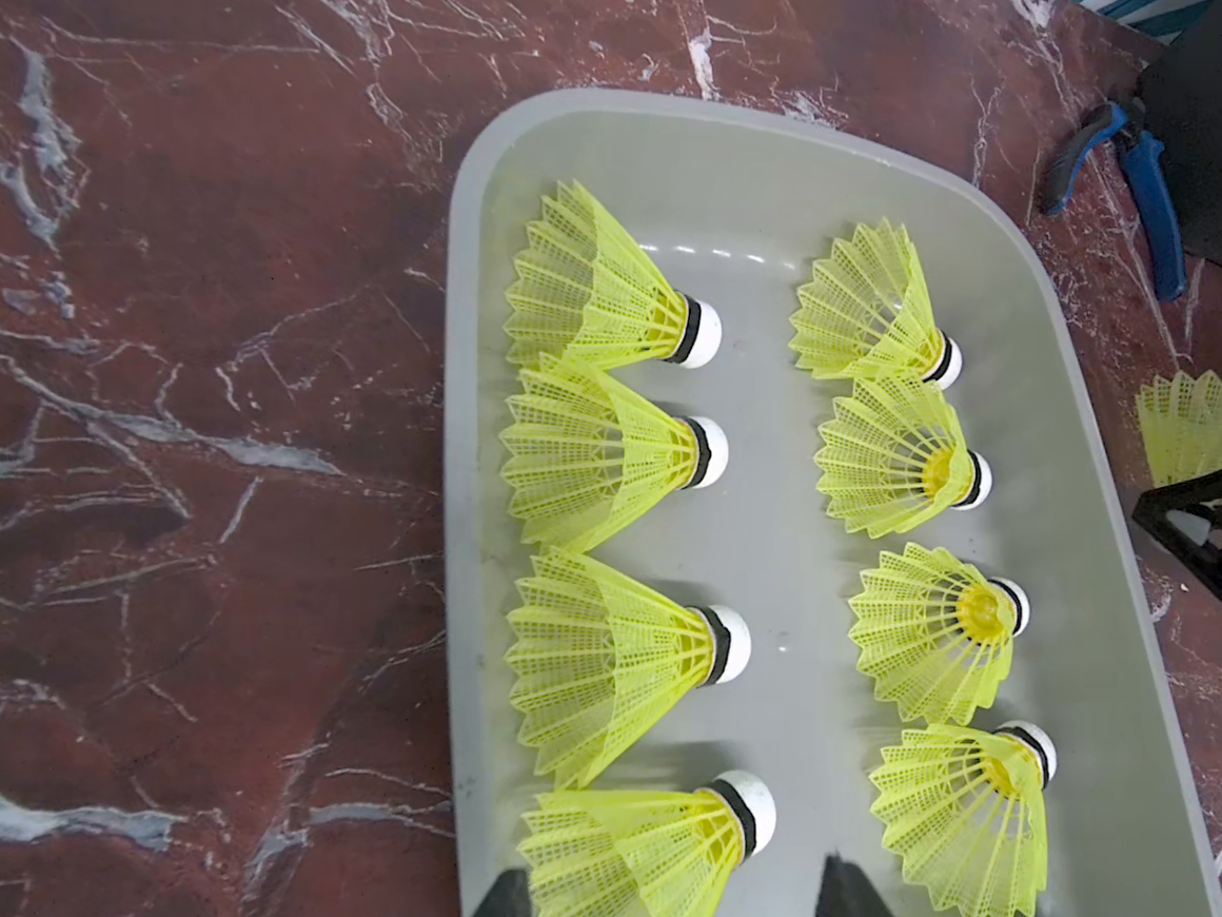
**Would a 4cm slot accommodate the neon yellow-green plastic shuttlecock at pixel (957, 778) widthwise?
[A] Yes
[B] No**
B

**Is the pinched shuttlecock at pixel (633, 857) nearer to the camera than the neon yellow-green plastic shuttlecock at pixel (957, 778), or the other way round?
[A] the neon yellow-green plastic shuttlecock
[B] the pinched shuttlecock**
B

**What is the distance between the camera and the shallow grey-beige plastic tray?
[A] 28cm
[B] 89cm
[C] 50cm
[D] 16cm**
A

